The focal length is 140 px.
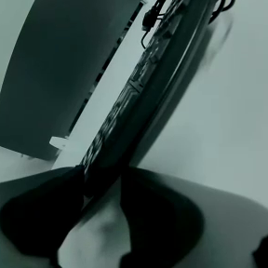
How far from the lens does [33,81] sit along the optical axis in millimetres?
264

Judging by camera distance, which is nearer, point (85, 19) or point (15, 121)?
point (85, 19)

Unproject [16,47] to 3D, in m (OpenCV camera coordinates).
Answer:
(-0.258, -0.181, 0.200)

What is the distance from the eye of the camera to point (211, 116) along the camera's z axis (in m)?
0.096

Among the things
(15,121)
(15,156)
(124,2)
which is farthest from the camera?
(15,156)

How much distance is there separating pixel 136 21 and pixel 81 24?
13.4 cm

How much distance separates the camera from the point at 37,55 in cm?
23.2

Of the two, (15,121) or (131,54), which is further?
(15,121)

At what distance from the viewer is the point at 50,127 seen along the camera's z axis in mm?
364

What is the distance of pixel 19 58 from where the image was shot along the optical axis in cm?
21.6

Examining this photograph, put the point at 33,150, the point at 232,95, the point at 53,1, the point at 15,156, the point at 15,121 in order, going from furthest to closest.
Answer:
the point at 15,156 > the point at 33,150 > the point at 15,121 > the point at 53,1 > the point at 232,95

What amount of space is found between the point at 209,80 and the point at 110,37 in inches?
11.09

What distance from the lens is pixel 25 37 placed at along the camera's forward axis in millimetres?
196

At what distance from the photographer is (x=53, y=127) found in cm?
36.8

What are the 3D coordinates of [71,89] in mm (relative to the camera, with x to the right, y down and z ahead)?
(-159, -110, 320)

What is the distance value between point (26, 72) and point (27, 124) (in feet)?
0.510

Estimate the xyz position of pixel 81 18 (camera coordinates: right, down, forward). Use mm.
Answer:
(-107, -252, 223)

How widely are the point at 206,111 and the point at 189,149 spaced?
0.030 metres

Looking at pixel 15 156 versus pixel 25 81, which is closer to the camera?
pixel 25 81

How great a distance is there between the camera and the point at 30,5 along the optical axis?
24.0 centimetres

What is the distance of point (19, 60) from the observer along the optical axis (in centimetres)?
21.9

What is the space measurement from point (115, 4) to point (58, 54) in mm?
182

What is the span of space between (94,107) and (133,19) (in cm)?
24.7
